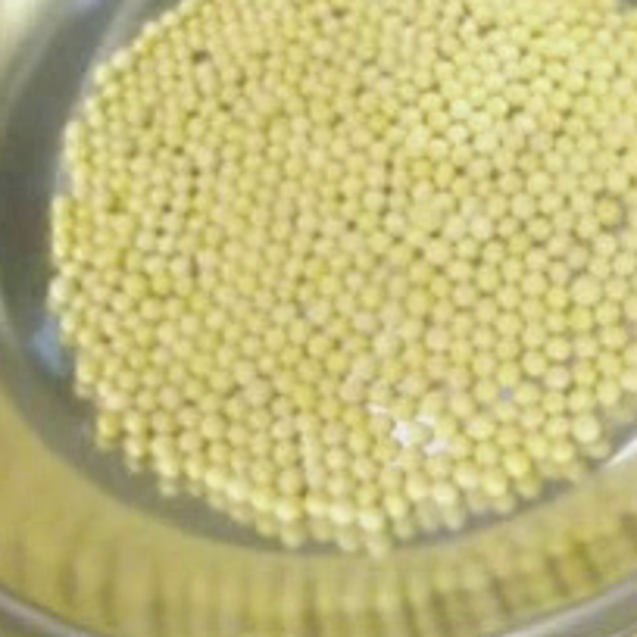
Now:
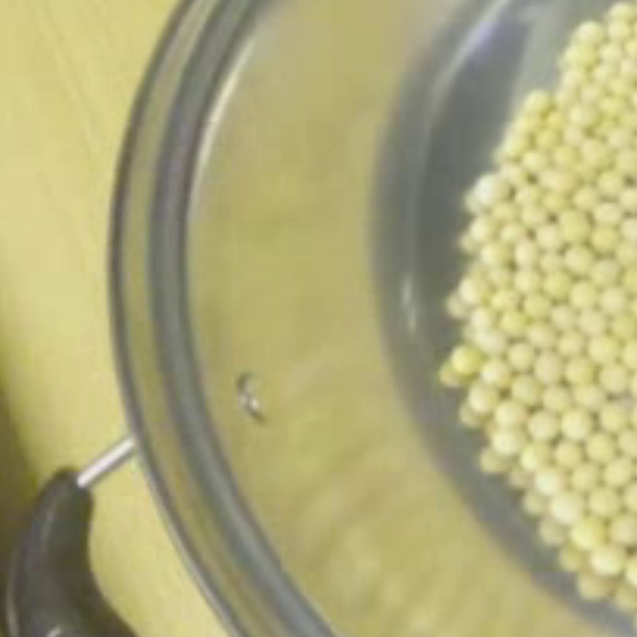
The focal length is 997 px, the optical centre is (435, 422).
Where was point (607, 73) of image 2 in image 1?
[210, 15]
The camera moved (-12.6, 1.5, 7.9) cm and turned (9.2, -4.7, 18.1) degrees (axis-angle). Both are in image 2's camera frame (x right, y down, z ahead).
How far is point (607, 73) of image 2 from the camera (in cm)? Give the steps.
In image 1: (210, 15)
Lens distortion: too large to triangulate
Depth ≈ 22.6 cm
